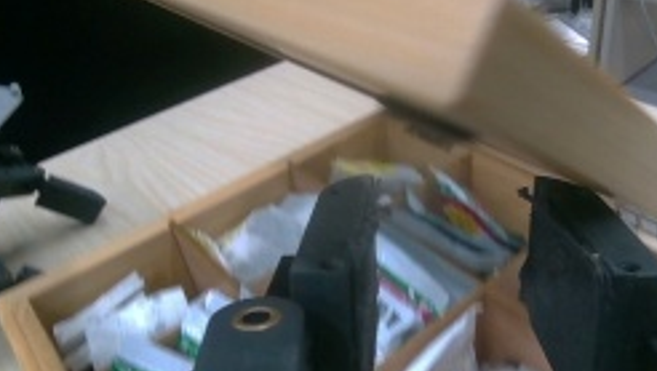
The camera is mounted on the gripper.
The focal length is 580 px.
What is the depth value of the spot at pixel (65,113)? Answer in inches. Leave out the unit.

32.5

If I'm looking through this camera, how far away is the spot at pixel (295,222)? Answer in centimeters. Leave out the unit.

28.7

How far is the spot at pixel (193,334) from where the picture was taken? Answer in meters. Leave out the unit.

0.227

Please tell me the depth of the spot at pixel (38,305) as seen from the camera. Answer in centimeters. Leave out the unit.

26.8

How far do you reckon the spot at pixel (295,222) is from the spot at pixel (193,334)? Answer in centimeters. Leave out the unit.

7.9

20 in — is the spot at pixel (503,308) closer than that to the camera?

yes

